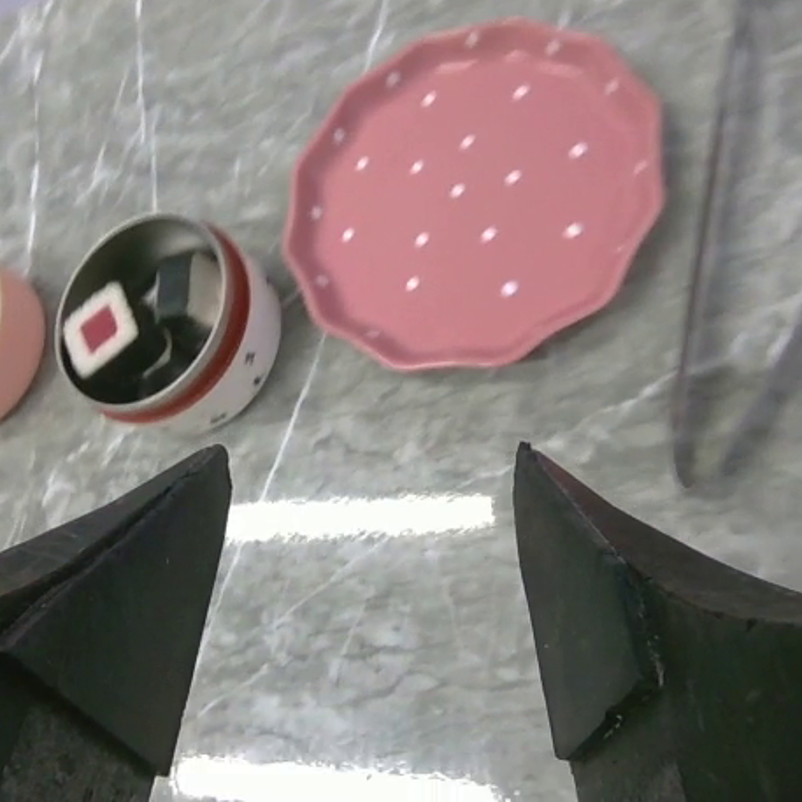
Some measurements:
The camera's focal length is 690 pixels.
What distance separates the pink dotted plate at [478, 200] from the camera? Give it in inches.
14.0 inches.
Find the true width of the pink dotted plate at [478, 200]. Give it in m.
0.194 meters.
